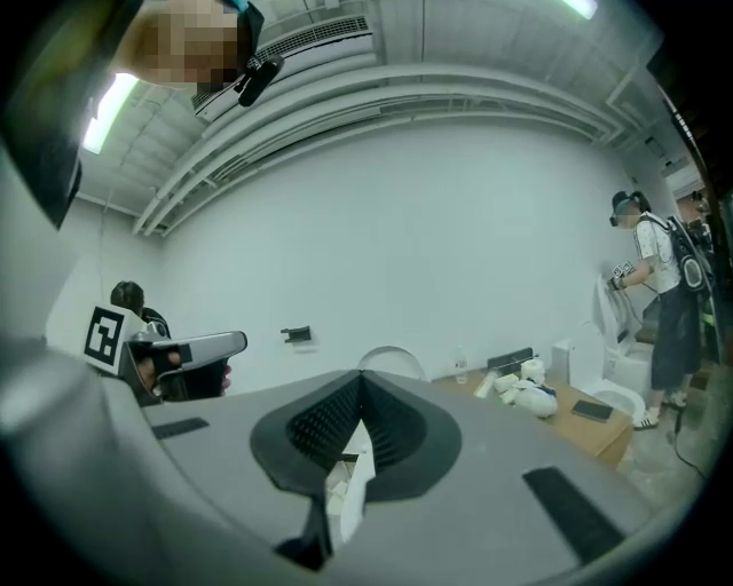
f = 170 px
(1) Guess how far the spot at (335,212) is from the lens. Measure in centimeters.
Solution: About 110.1 centimeters
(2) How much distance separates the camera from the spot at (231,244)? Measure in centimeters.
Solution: About 122.7 centimeters
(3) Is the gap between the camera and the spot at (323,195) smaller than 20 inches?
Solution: No
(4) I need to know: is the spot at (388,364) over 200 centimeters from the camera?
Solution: No
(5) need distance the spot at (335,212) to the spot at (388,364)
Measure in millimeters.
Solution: About 984 millimeters
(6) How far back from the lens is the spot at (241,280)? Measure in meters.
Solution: About 1.189 meters
